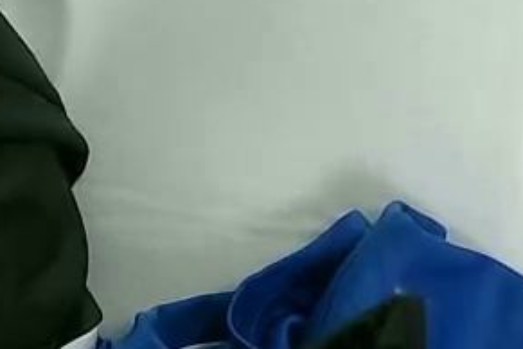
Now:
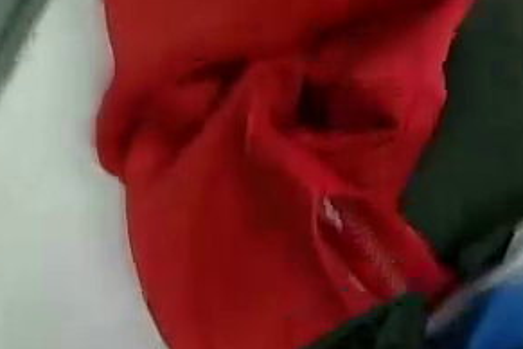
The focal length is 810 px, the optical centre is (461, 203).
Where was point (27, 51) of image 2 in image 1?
out of view
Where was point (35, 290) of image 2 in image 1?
out of view
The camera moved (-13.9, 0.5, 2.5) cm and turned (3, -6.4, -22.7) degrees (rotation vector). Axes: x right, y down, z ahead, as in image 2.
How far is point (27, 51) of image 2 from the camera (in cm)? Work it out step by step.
Match in image 1: out of view, so can't triangulate
Depth by eye ≈ 32.8 cm
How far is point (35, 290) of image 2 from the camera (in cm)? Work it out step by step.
Match in image 1: out of view, so can't triangulate
Depth by eye ≈ 32.2 cm
